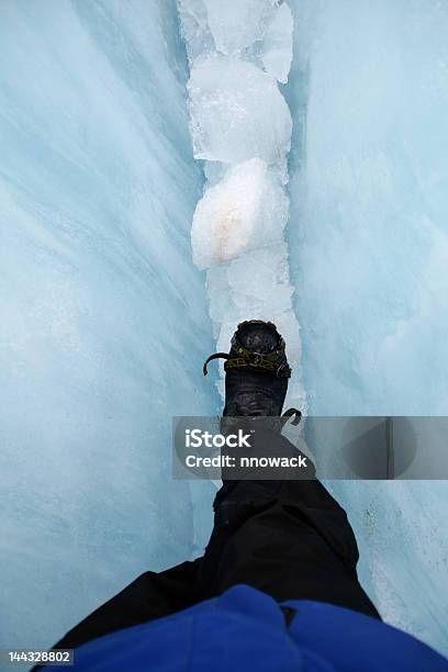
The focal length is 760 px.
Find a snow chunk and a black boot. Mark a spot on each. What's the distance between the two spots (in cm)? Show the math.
Snow chunk: at (236, 112), depth ~ 190.5 cm
Black boot: at (255, 371), depth ~ 184.3 cm
Gap in the image plane ~ 65.0 cm
Depth gap = 190.5 - 184.3 = 6.2 cm
Straight-line distance = sqrt(gap in the image plane**2 + depth gap**2) = sqrt(65.0**2 + 6.2**2) = 65.3 cm
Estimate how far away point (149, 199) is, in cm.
191.8
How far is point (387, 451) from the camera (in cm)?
158.2
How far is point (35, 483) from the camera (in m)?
1.572
